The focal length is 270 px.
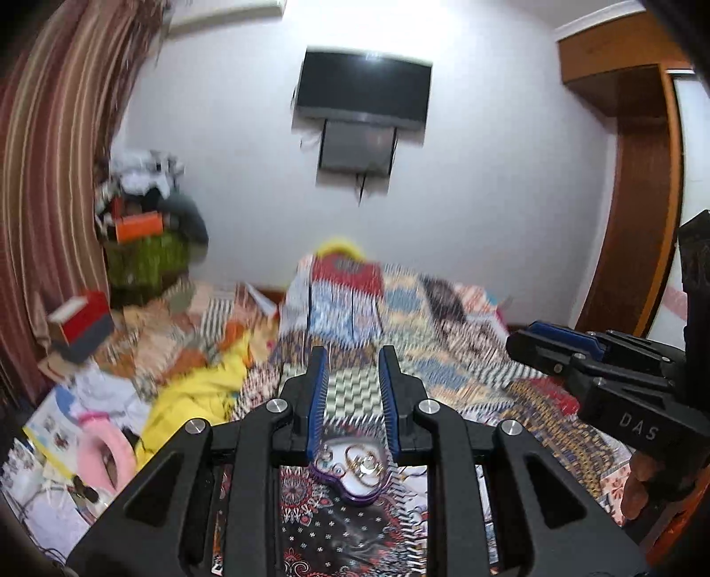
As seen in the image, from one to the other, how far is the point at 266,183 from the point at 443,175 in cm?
104.4

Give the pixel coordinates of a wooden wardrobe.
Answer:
(639,200)

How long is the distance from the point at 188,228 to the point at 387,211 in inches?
47.20

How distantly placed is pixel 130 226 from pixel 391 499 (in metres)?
1.508

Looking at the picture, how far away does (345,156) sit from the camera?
1356 mm

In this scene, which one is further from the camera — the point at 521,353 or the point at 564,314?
the point at 564,314

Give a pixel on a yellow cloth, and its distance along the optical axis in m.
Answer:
[195,400], 0.406 m

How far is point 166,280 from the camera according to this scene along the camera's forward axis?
1.041 meters

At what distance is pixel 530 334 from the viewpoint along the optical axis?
0.129 m

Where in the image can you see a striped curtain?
(49, 178)

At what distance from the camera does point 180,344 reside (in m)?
0.700

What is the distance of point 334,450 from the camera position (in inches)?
12.48

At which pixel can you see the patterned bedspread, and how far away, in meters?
(443, 355), 0.622 meters

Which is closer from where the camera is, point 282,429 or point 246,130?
point 282,429

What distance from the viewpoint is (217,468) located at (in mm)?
59

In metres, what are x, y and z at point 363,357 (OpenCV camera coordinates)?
(0.016, 0.166, 0.618)

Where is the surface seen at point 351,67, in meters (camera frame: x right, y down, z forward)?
(-0.028, -1.215, 1.157)

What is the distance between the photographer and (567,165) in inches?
55.66

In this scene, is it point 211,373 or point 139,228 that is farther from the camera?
point 139,228

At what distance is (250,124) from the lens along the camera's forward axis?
4.303 feet

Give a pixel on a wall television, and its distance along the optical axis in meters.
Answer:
(364, 88), 1.209 meters

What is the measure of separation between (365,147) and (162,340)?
1302 millimetres

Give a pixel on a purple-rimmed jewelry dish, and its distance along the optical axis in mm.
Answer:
[356,482], 273 mm
